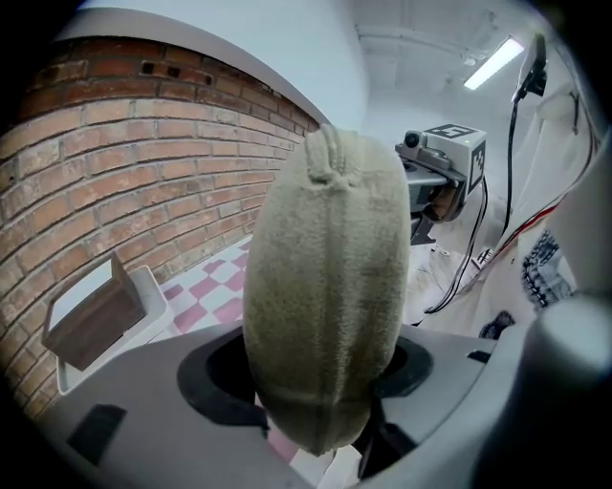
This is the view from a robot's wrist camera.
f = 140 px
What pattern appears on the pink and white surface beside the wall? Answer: A checkered pattern
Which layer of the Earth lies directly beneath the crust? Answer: The mantle
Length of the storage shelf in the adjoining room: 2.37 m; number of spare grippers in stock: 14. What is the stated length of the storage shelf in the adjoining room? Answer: The stated length of the storage shelf is 2.37 m.
What is the distance between the camera and the spot at (x=265, y=213)? Round it. Answer: 6 cm
Give me the direct distance from the point @ (x=325, y=286) to the spot at (x=274, y=323). Round it. Answer: 3 cm
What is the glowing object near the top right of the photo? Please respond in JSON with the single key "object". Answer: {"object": "ceiling light"}
Which is farther away in this picture, the spot at (x=330, y=305) or the spot at (x=222, y=259)? Answer: the spot at (x=222, y=259)
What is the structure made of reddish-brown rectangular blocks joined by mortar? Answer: A brick wall
Are the camera and the point @ (x=325, y=286) separated by more than 14 cm? (Y/N) Answer: N
